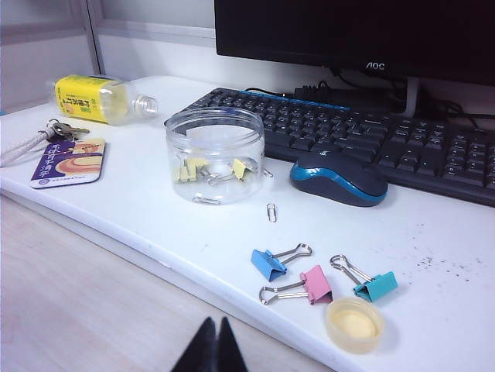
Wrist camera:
- If you measured from the camera, would the teal clip located at (377, 286) or the yellow-labelled bottle be closer?
- the teal clip
- Measure the straight-line distance from the yellow-labelled bottle located at (110, 101) to the teal clip located at (377, 286).
- 43.4 cm
- I'm curious how wide the yellow-labelled bottle is.
- 6.2 cm
